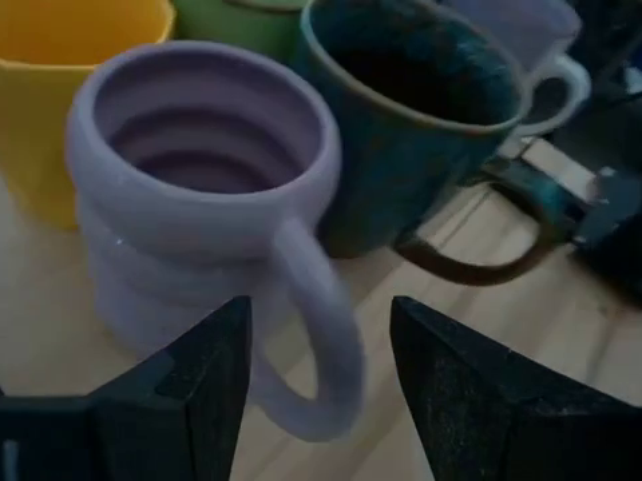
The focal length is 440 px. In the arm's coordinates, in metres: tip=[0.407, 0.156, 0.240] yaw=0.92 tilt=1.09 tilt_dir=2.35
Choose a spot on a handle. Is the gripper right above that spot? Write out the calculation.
Handle: at (313, 321)
Spot straight below the gripper: (325, 325)
Gap right in the image ≈ -0.002 m
Gap up in the image ≈ 0.003 m
Image right, in the arm's axes = (cos(yaw), sin(yaw)) = (cos(0.92), sin(0.92)) = (0.606, 0.796)
Image up, in the arm's axes = (-sin(yaw), cos(yaw)) = (-0.796, 0.606)
Move = gap right × image right + gap up × image up = -0.002 × (0.606, 0.796) + 0.003 × (-0.796, 0.606) = (-0.004, 0.000) m
New position = tip + move = (0.407, 0.156) + (-0.004, 0.000) = (0.403, 0.156) m
Distance to move = √((-0.004)² + 0.000²) = 0.004 m
Lined up (within 0.02 m)? 0.004 < 0.02, so yes
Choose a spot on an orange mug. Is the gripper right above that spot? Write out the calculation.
Orange mug: at (34, 80)
Spot straight below the gripper: (325, 325)
Gap right in the image ≈ -0.096 m
Gap up in the image ≈ 0.074 m
Image right, in the arm's axes = (cos(yaw), sin(yaw)) = (cos(0.92), sin(0.92)) = (0.606, 0.796)
Image up, in the arm's axes = (-sin(yaw), cos(yaw)) = (-0.796, 0.606)
Move = gap right × image right + gap up × image up = -0.096 × (0.606, 0.796) + 0.074 × (-0.796, 0.606) = (-0.117, -0.032) m
New position = tip + move = (0.407, 0.156) + (-0.117, -0.032) = (0.290, 0.124) m
Distance to move = √((-0.117)² + (-0.032)²) = 0.121 m
Lined up (within 0.02 m)? 0.121 ≥ 0.02, so no
